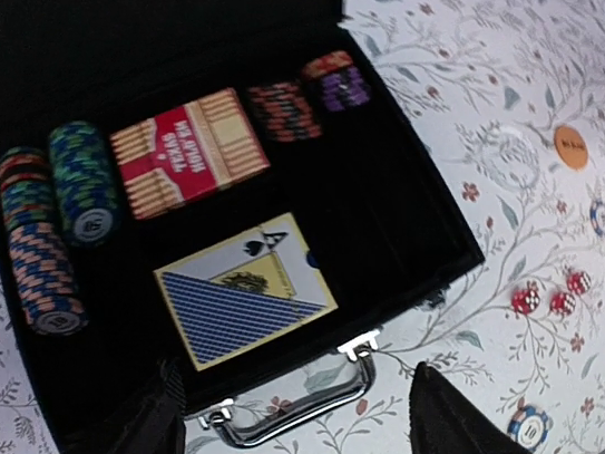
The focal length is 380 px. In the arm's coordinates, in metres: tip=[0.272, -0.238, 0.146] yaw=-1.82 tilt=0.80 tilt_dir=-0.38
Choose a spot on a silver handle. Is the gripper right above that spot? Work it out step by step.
Silver handle: pixel (308, 407)
Going straight down, the gripper lands at: (271, 356)
Gap right in the image: about 0.026 m
Gap up in the image: about -0.037 m
Image right, in the arm's axes = (cos(yaw), sin(yaw)) = (cos(-1.82), sin(-1.82)) = (-0.247, -0.969)
Image up, in the arm's axes = (-sin(yaw), cos(yaw)) = (0.969, -0.247)
Move = gap right * image right + gap up * image up = 0.026 * (-0.247, -0.969) + (-0.037) * (0.969, -0.247) = (-0.042, -0.016) m
Goal = tip + move = (0.272, -0.238) + (-0.042, -0.016) = (0.230, -0.254) m
Distance to move = sqrt((-0.042)^2 + (-0.016)^2) = 0.045 m
Lined up (within 0.02 m)? 0.045 >= 0.02, so no
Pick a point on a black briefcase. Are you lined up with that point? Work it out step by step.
Black briefcase: pixel (107, 30)
Going straight down, the gripper lands at: (271, 356)
Gap right in the image: about -0.112 m
Gap up in the image: about 0.184 m
Image right, in the arm's axes = (cos(yaw), sin(yaw)) = (cos(-1.82), sin(-1.82)) = (-0.247, -0.969)
Image up, in the arm's axes = (-sin(yaw), cos(yaw)) = (0.969, -0.247)
Move = gap right * image right + gap up * image up = -0.112 * (-0.247, -0.969) + 0.184 * (0.969, -0.247) = (0.206, 0.063) m
Goal = tip + move = (0.272, -0.238) + (0.206, 0.063) = (0.478, -0.175) m
Distance to move = sqrt(0.206^2 + 0.063^2) = 0.215 m
Lined up (within 0.02 m)? 0.215 >= 0.02, so no
